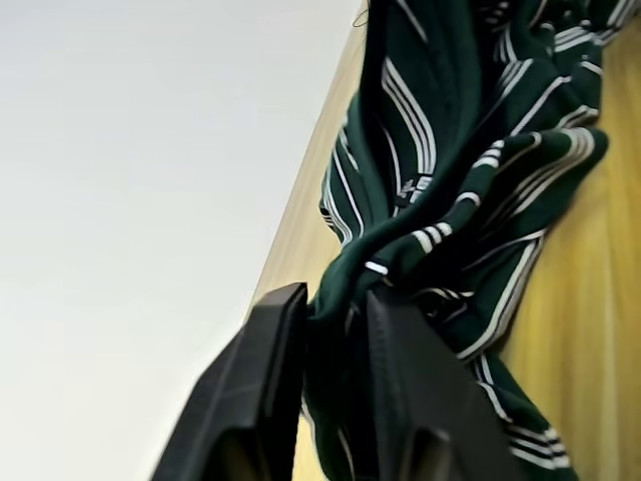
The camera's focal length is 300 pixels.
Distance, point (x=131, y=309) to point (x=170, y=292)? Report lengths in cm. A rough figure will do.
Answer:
~8 cm
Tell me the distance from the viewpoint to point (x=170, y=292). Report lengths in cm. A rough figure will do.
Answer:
Close to 63 cm.
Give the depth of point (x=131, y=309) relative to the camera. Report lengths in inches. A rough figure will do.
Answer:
The depth is 24 in.
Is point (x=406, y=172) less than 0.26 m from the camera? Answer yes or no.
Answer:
Yes.
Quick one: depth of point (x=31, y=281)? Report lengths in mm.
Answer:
547 mm from the camera.
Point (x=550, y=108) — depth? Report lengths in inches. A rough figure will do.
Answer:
Maybe 5 in.
